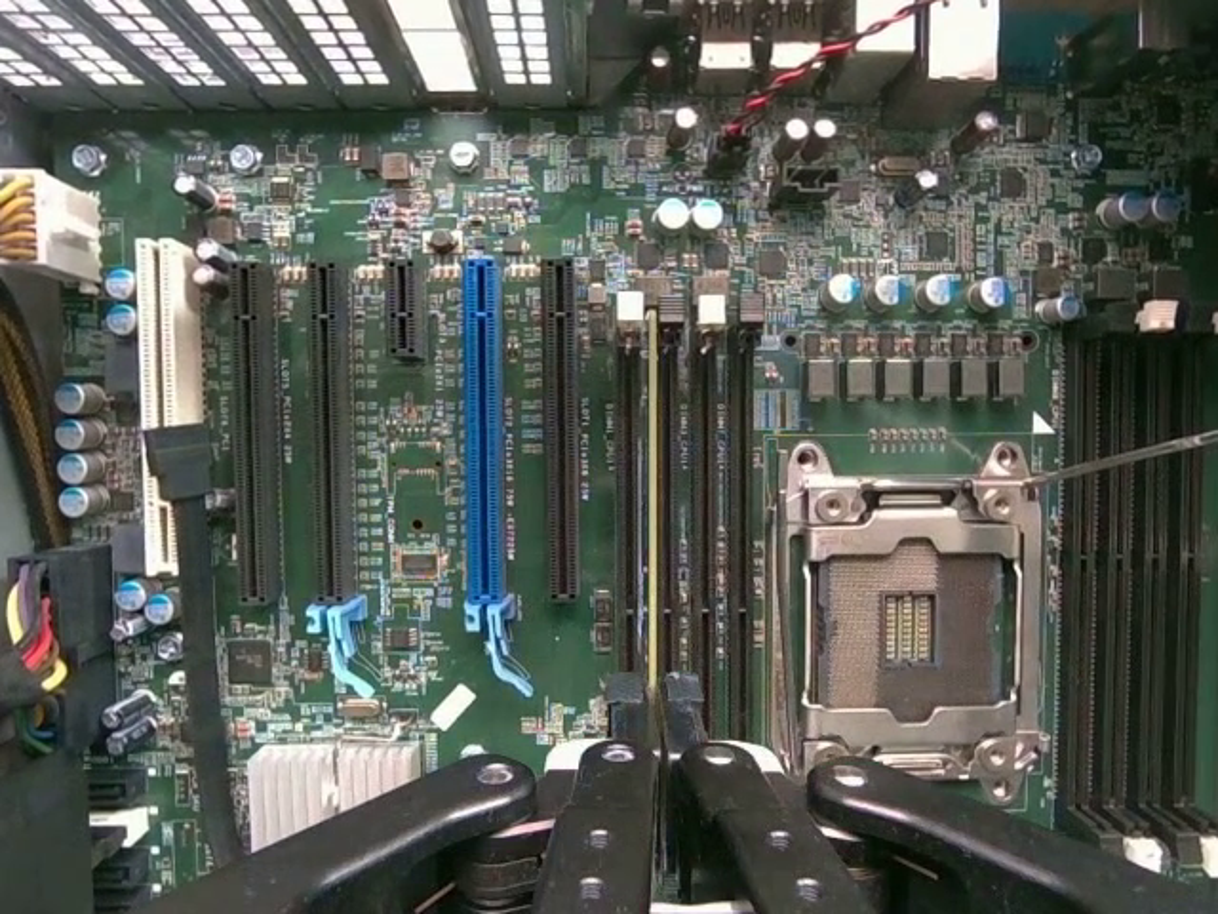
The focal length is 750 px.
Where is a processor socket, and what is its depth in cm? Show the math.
Location: (920, 572)
Edge pixels: (793, 625), (1039, 619)
Span in the image = √((1039 - 793)² + (625 - 619)²) = 246 px
Real span ≈ 7.0 cm
Distance from the camera = focal length · real span / span in the image = 750 · 7.0 / 246 = 21.3 cm
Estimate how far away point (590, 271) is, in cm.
20.5
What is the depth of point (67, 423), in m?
0.196
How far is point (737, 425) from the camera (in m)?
0.205
